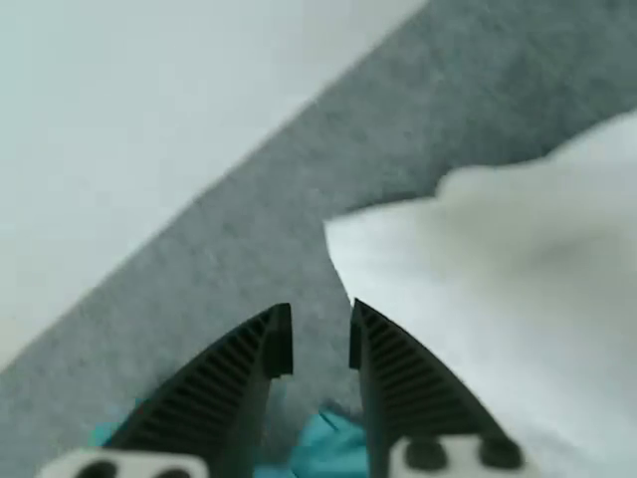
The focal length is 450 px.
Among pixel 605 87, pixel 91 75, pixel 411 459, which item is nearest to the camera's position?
pixel 411 459

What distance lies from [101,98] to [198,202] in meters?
0.111

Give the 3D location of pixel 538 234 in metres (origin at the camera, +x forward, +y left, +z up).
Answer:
(0.230, -0.112, 0.002)

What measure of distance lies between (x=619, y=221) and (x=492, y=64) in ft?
0.377

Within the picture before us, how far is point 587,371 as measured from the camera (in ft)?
0.671

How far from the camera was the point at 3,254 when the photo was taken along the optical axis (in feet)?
1.095

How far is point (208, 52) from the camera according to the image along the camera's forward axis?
0.918 feet

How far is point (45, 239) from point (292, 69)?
0.223 m

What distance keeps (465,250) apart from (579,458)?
10.9cm

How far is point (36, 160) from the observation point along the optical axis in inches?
11.19

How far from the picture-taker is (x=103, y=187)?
325 mm

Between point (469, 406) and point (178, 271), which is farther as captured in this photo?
point (178, 271)

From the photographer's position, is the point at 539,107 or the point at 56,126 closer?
the point at 539,107

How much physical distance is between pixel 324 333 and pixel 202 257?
12.3cm

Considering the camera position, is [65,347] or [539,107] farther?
[65,347]

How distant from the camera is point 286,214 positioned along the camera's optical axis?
31.5cm

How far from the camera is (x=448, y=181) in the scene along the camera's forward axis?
26.1 centimetres

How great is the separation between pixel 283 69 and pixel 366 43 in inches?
2.39

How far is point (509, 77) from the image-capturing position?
258mm

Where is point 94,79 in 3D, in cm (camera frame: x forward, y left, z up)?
(26.1, 13.0, 9.3)

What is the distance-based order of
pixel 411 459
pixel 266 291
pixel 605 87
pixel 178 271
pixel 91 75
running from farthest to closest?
pixel 178 271
pixel 266 291
pixel 91 75
pixel 605 87
pixel 411 459

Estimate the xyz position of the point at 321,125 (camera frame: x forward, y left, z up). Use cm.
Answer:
(31.7, -0.2, 8.0)

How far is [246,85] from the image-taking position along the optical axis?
310 mm
